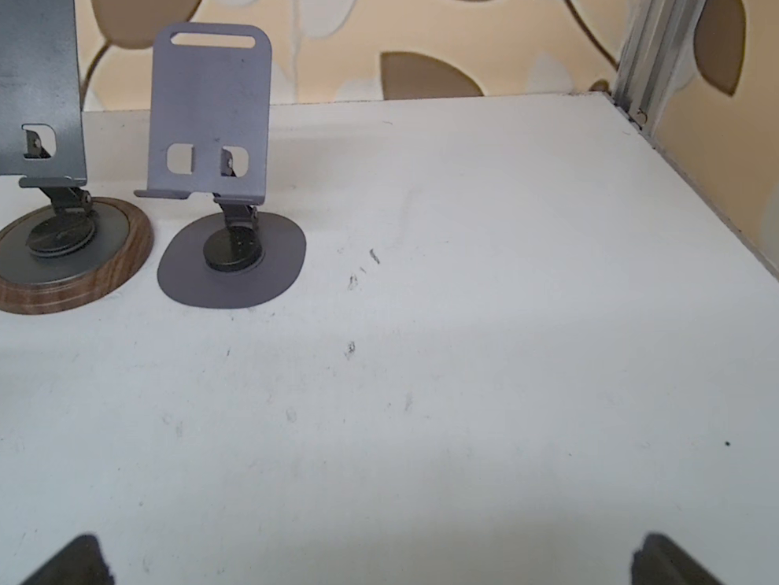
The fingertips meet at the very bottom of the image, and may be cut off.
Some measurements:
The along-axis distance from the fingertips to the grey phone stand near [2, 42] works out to 20.5 cm.
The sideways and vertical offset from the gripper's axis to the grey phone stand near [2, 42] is 17.2 cm left and 6.6 cm up.
